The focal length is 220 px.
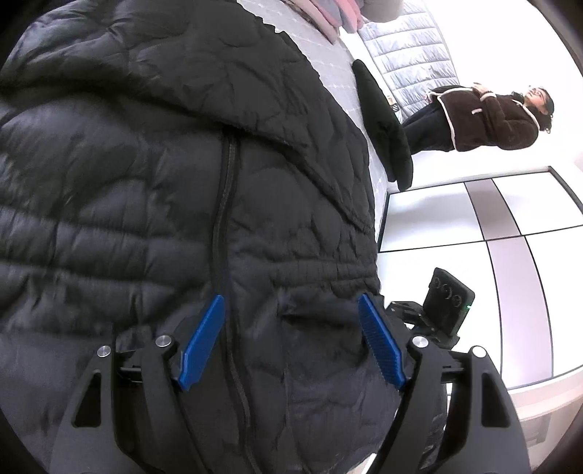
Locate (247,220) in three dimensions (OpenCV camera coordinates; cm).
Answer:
(-3.0, -1.5, 15.9)

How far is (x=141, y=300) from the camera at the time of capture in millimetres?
95

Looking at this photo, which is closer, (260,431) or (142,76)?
(142,76)

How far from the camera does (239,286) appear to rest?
0.480ft

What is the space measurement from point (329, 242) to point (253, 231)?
0.10 meters

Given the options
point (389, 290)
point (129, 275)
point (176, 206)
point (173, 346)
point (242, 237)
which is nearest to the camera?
point (173, 346)

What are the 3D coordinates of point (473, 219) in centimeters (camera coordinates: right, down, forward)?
(140.6, -16.9, 129.5)

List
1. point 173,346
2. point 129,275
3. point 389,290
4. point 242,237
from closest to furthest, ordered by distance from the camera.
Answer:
point 173,346 → point 129,275 → point 242,237 → point 389,290

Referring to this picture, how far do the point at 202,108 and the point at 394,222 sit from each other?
1906mm

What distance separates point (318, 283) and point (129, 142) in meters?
0.19

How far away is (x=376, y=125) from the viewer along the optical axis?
0.58 metres

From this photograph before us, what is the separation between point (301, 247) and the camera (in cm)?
20.2

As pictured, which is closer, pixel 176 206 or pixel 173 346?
pixel 173 346

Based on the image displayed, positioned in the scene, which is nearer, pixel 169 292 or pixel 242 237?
pixel 169 292

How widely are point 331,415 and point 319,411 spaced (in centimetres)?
2.1

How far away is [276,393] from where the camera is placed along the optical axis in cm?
14.5

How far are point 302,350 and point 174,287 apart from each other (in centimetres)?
12.2

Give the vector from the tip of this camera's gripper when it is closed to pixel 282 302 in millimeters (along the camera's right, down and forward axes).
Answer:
(-5, 13, 42)

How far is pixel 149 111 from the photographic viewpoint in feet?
0.33

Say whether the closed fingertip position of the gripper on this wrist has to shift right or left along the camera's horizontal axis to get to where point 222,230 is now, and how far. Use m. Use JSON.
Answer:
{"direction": "left", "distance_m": 0.044}

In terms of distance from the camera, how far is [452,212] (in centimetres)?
148.3

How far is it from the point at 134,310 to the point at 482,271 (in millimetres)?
1547

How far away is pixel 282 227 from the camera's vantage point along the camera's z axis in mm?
184

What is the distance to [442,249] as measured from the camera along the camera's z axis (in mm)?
1301

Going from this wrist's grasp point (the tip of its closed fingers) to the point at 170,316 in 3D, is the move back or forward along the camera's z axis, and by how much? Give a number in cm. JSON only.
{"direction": "back", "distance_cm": 2.3}

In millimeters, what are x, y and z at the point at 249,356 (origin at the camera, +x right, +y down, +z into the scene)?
(-27, 77, 135)

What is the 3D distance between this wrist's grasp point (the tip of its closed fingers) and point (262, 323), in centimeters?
3.8
